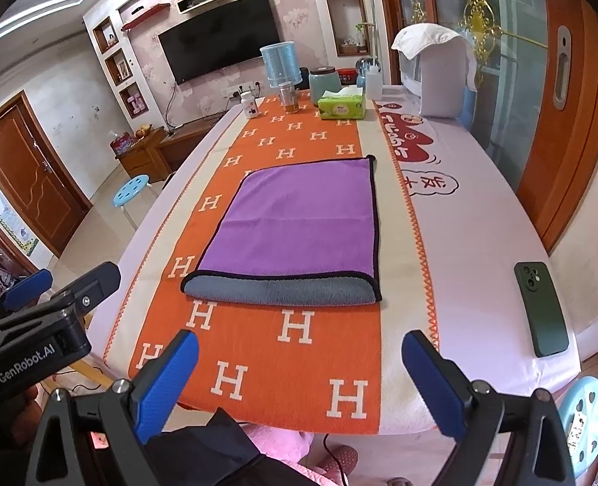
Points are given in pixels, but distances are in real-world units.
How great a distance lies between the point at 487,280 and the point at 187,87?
2818 mm

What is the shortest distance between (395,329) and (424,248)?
0.458 feet

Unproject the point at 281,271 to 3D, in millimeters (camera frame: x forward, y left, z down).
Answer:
(376, 25, 42)

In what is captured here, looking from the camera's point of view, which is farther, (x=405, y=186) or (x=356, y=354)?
(x=405, y=186)

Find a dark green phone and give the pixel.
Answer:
(542, 309)

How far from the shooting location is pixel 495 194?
0.404 m

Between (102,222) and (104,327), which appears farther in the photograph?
(102,222)

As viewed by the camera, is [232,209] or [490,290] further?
[232,209]

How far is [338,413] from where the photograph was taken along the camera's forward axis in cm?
23.5

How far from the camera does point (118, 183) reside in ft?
9.385

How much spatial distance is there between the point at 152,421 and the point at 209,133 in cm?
99.2

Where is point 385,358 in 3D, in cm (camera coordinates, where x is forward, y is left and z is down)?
(26.6, -10.2, 13.4)

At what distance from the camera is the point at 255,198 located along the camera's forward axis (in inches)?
19.99

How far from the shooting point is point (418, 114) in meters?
0.681

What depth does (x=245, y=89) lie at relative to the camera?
212.5 cm

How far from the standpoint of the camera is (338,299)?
0.318 meters

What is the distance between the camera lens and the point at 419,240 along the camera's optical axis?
0.367 m

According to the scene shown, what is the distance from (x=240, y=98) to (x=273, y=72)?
1.613 m
